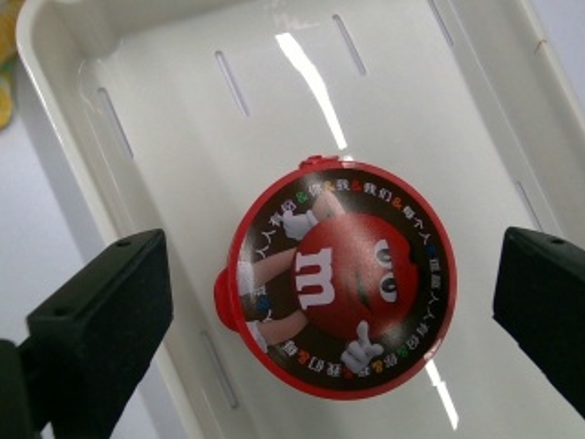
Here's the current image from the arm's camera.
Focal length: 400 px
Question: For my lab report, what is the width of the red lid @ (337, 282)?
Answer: 0.06 m

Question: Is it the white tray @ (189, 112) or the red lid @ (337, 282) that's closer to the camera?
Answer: It looks like the red lid is nearer.

